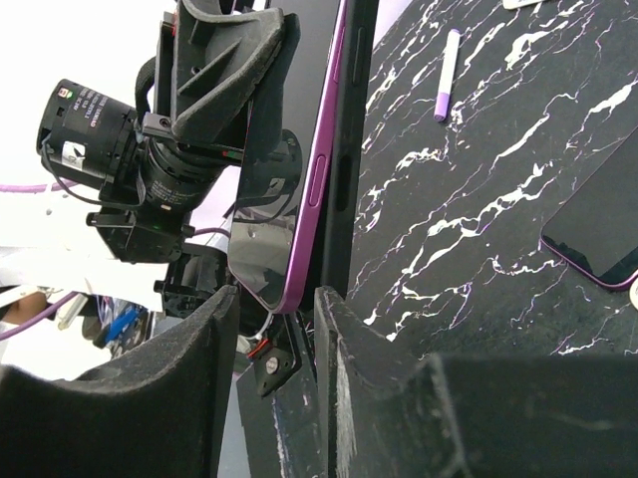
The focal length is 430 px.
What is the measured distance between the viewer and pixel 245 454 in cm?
46.9

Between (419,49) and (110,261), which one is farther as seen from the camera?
(419,49)

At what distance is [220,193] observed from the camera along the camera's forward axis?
75.8 centimetres

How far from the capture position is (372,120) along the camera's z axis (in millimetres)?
565

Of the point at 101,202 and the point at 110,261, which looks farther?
the point at 110,261

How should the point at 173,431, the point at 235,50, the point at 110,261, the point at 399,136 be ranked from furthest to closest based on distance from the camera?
the point at 399,136
the point at 110,261
the point at 235,50
the point at 173,431

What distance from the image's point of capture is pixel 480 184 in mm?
387

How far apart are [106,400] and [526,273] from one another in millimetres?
327

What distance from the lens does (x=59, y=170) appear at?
0.949 feet

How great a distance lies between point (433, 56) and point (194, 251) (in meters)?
0.363

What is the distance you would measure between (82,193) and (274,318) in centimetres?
26.7

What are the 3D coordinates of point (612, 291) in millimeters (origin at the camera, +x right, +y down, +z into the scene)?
(181, 33, 275)

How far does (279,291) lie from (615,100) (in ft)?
1.034

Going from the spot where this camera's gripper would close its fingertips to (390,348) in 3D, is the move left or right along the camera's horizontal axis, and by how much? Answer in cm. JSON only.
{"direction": "right", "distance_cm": 3.0}

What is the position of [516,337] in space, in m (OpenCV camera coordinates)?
(0.137, 0.069, 0.307)

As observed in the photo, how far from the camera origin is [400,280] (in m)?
0.411

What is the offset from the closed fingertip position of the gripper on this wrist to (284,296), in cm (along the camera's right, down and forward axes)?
(0.4, 0.1, 0.1)

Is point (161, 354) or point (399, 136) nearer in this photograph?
point (161, 354)

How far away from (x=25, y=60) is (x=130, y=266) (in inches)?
13.90

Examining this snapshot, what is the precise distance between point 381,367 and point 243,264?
120 millimetres

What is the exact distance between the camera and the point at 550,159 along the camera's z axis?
0.347m

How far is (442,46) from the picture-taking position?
0.519 metres

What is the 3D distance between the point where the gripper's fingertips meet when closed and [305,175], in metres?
0.042

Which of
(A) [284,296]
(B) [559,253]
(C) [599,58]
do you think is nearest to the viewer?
(A) [284,296]

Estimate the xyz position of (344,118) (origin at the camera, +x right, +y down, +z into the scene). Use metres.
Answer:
(0.008, -0.039, 0.140)

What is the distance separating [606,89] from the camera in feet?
1.106

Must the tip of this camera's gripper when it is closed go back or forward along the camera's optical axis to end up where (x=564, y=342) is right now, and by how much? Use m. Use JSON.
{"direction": "forward", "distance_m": 0.134}
